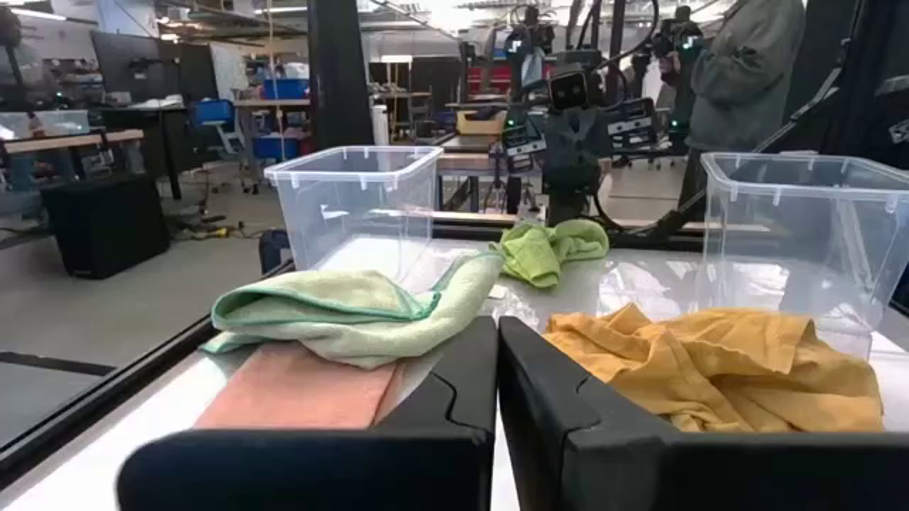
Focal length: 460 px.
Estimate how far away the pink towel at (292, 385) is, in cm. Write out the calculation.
Physical size ≈ 13.5 cm
Opposite edges: (226, 385), (391, 385)
Size in the image = 391 - 226 = 165 px
Depth = focal length · physical size / size in the image = 460 · 13.5 / 165 = 37.6 cm
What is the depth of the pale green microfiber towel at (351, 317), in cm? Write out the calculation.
Physical size ≈ 23.7 cm
Opposite edges: (224, 331), (480, 304)
Size in the image = √((480 - 224)² + (331 - 304)²) = 257 px
Depth = focal length · physical size / size in the image = 460 · 23.7 / 257 = 42.4 cm
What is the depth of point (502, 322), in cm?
10.3
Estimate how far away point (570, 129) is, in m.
0.55
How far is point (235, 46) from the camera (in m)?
5.15
